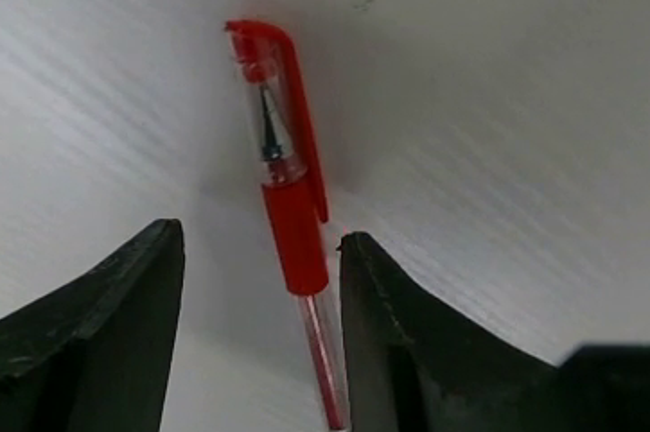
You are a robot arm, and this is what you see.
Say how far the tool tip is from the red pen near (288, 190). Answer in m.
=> approx. 0.013m
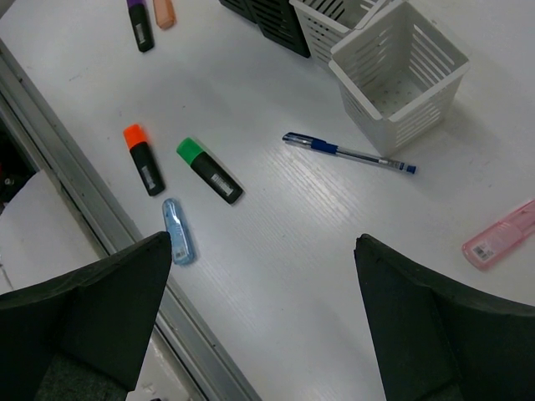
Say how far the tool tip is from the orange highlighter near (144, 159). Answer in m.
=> approx. 0.335m
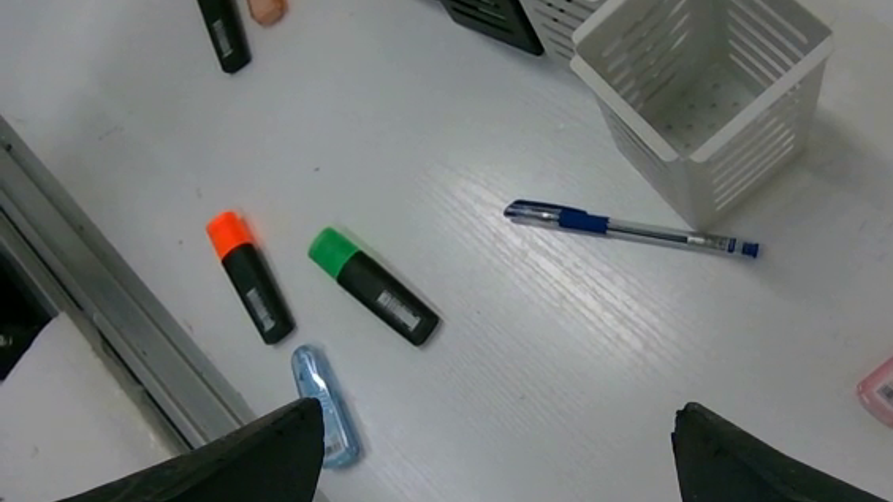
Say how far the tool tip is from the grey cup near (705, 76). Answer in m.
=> approx. 0.287m
